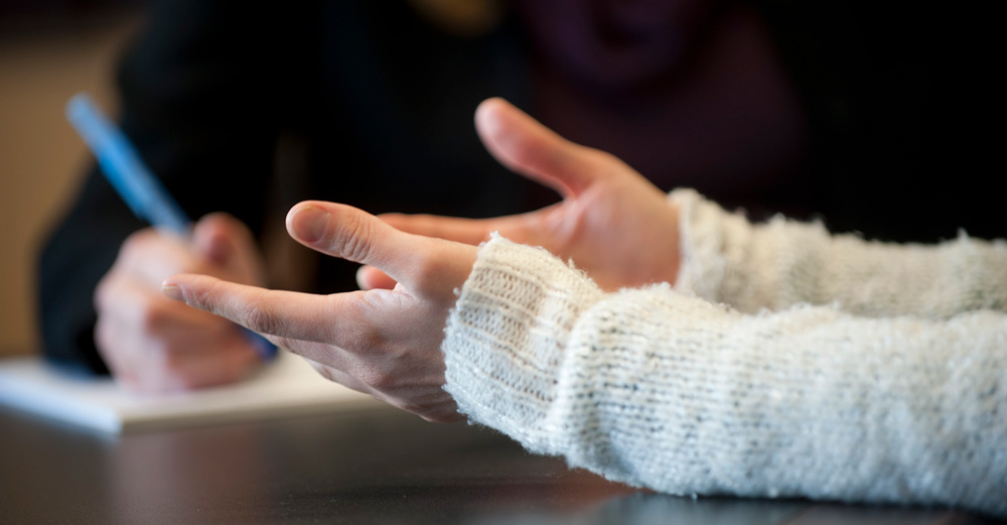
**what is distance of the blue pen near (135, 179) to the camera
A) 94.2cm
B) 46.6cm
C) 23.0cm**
B

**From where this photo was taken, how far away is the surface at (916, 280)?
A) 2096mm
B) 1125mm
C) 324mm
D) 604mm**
C

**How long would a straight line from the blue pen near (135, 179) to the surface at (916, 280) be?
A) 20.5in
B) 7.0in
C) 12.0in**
C

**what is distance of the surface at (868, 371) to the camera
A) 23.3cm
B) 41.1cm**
A

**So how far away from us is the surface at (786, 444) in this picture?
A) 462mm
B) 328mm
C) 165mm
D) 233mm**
D

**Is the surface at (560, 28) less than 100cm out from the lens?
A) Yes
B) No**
A

